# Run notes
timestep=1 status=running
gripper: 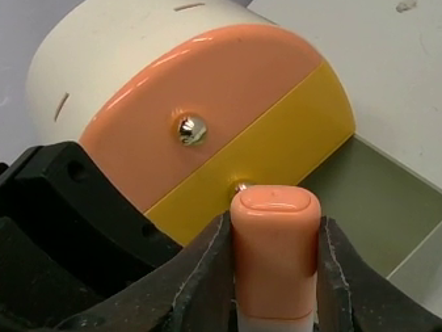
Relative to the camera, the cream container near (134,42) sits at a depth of 355 millimeters.
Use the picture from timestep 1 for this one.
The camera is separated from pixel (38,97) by 418 millimeters.
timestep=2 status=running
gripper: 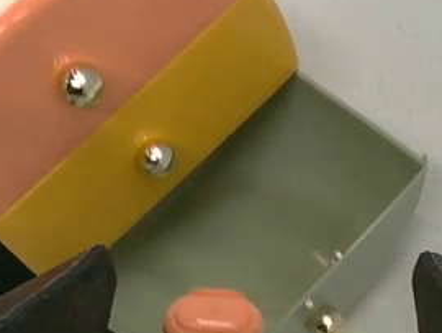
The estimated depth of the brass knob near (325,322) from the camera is 373 millimeters.
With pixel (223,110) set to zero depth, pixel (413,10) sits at 125 millimeters.
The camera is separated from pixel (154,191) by 404 millimeters.
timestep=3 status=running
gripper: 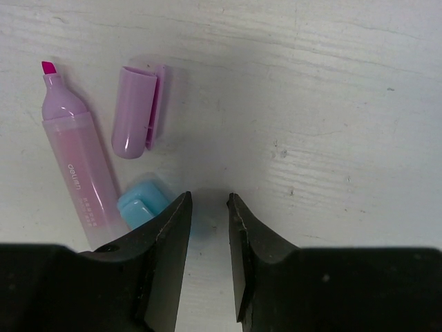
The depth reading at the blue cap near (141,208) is 140 millimeters.
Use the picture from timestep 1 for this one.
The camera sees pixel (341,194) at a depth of 419 millimeters.
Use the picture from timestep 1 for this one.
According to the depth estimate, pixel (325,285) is 99 millimeters from the camera.
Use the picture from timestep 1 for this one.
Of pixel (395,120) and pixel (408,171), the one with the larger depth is pixel (395,120).
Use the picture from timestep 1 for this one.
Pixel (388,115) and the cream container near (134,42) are 305 millimeters apart.
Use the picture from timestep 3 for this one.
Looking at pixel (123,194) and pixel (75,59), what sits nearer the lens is pixel (75,59).
